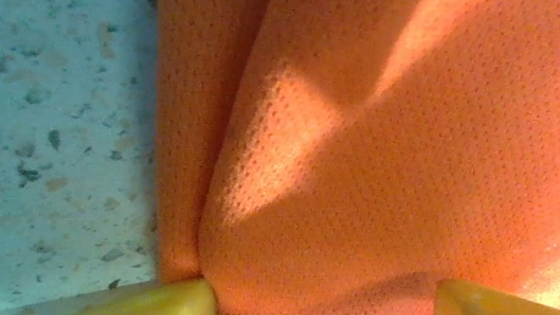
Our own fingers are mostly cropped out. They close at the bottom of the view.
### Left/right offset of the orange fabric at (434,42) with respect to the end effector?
1.6 centimetres to the right

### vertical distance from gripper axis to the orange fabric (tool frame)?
5.2 centimetres up

